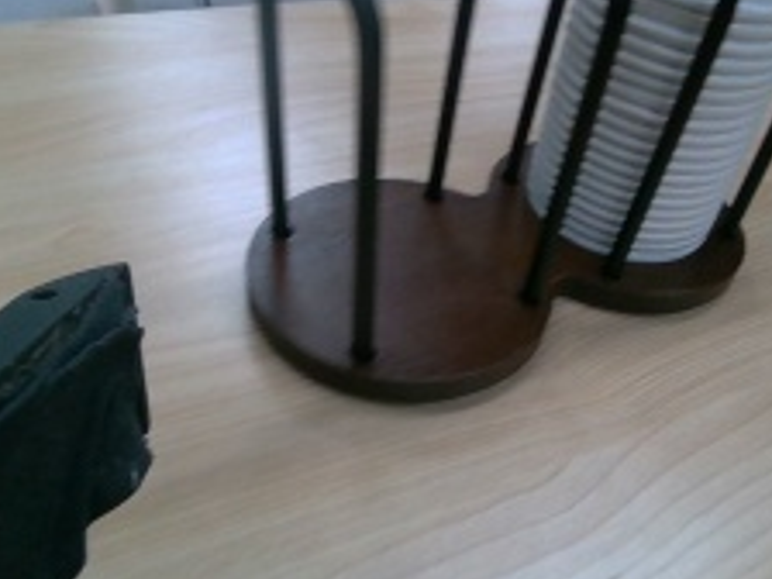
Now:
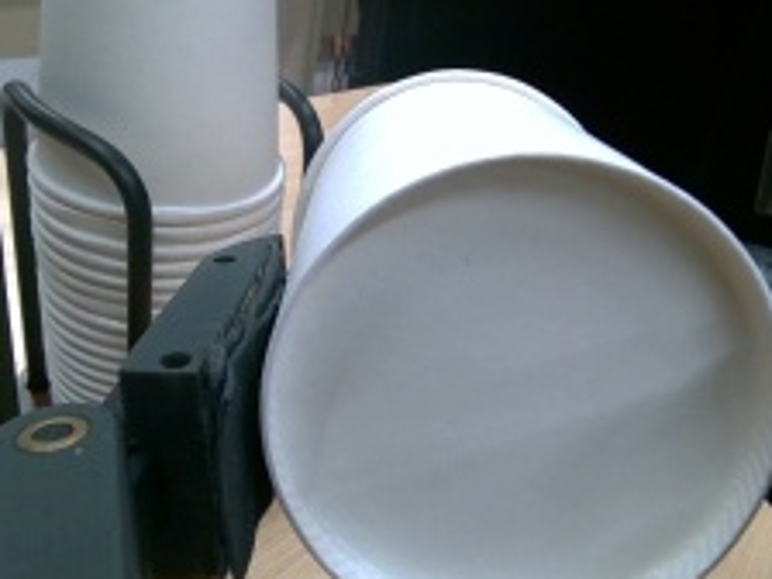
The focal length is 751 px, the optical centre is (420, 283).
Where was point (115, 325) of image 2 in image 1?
[649, 116]
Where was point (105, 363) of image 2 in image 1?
[630, 155]
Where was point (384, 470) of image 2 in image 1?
out of view
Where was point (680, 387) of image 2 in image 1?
out of view
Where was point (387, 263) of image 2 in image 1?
out of view
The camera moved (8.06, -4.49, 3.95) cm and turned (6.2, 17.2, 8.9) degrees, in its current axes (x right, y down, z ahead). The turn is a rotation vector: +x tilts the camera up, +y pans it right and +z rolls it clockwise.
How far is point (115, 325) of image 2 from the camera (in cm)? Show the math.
Match in image 1: (649, 116)
Lens distortion: small
Without the rotation = (649, 116) rotated by (-6.2, -17.2, -8.9) degrees = (395, 190)
Shift in x = 395 − 115 = 280 px
Pixels from centre = 395 − 420 = -25 px
Depth = (focal length × move right − pixels from centre × move ahead) ÷ shift = (751 × 8.06 − (-25) × 3.95) ÷ 280 = (6053.06 − (-98.75)) ÷ 280 = 6151.81 ÷ 280 = 22.0 cm
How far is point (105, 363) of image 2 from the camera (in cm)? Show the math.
Match in image 1: (630, 155)
Lens distortion: small
Without the rotation = (630, 155) rotated by (-6.2, -17.2, -8.9) degrees = (384, 228)
Shift in x = 384 − 105 = 279 px
Pixels from centre = 384 − 420 = -36 px
Depth = (focal length × move right − pixels from centre × move ahead) ÷ shift = (751 × 8.06 − (-36) × 3.95) ÷ 279 = (6053.06 − (-142.2)) ÷ 279 = 6195.26 ÷ 279 = 22.2 cm
